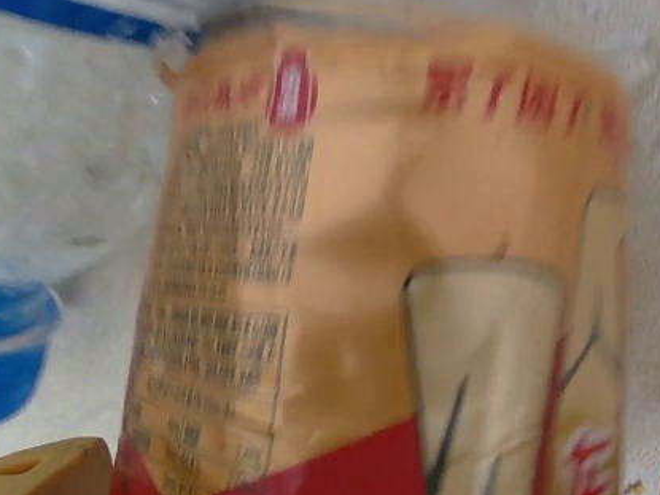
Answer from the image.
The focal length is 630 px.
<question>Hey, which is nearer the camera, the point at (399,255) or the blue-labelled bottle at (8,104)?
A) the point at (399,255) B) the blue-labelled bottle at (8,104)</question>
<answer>A) the point at (399,255)</answer>
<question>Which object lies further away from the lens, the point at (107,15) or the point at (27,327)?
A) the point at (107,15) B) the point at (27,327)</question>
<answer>B) the point at (27,327)</answer>
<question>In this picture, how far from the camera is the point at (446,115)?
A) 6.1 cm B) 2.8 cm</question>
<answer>A) 6.1 cm</answer>
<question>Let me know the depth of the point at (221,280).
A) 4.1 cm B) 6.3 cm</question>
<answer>B) 6.3 cm</answer>
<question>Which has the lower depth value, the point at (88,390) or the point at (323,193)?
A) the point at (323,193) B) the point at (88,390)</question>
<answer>A) the point at (323,193)</answer>
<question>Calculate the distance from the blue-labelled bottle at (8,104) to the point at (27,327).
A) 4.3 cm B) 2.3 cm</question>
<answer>A) 4.3 cm</answer>
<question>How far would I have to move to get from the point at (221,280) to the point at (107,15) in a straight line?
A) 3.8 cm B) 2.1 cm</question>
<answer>A) 3.8 cm</answer>
